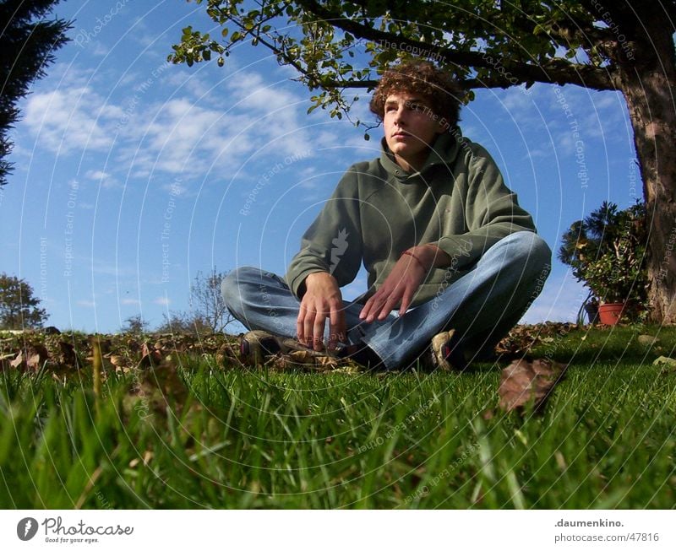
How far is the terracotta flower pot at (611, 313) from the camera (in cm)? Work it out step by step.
Edge pixels: (598, 308), (624, 308)
True span ~ 22.6 cm
Span in pixels = 624 - 598 = 26 px
Focal length ~ 600 px
Depth = focal length * true span / span in pixels = 600 * 22.6 / 26 = 521.5 cm
